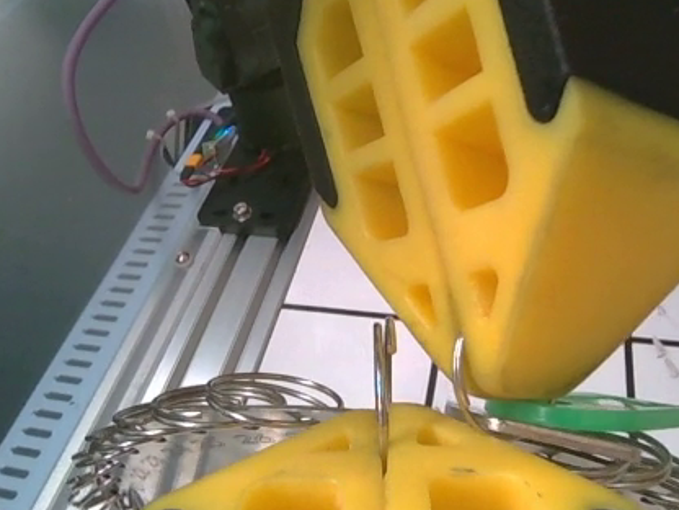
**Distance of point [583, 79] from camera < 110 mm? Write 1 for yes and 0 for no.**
1

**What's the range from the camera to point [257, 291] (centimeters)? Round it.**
It's about 41 cm away.

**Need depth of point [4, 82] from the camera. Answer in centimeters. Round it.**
Around 64 cm.

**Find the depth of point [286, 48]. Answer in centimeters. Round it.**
I'd estimate 10 cm.

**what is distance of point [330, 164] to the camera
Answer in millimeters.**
Roughly 96 mm from the viewpoint.

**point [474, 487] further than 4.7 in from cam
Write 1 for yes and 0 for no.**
0

